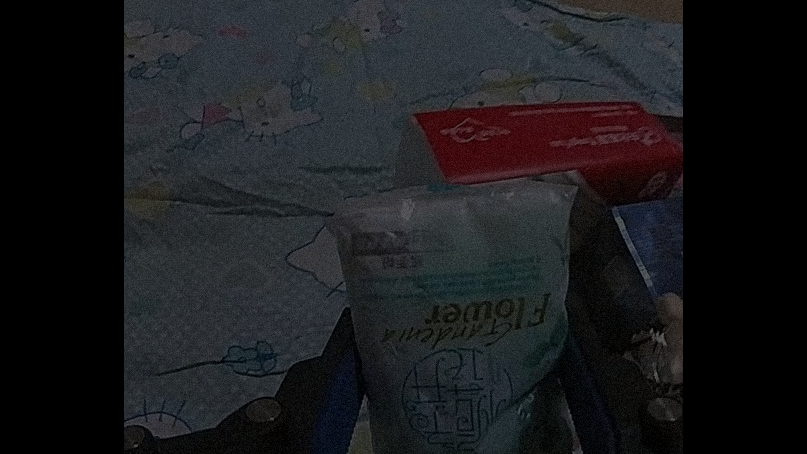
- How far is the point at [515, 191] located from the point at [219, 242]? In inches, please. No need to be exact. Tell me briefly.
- About 9 inches, straight-line.
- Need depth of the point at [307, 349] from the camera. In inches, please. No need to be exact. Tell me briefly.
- About 10 inches.
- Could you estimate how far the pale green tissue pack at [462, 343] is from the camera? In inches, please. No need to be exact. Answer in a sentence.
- I'd say 4 inches.
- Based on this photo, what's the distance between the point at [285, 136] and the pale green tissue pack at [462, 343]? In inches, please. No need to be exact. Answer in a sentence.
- They're about 11 inches apart.
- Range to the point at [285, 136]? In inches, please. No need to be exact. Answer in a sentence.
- Its depth is about 13 inches.
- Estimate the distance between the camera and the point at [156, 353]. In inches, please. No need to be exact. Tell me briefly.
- Depth: 9 inches.
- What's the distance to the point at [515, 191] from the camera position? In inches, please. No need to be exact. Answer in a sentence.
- Its depth is about 4 inches.
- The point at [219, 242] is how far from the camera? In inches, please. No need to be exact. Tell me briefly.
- Estimated at 11 inches.
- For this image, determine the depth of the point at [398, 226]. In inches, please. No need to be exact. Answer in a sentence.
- Its depth is about 4 inches.
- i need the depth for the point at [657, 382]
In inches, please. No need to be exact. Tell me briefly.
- Close to 5 inches.
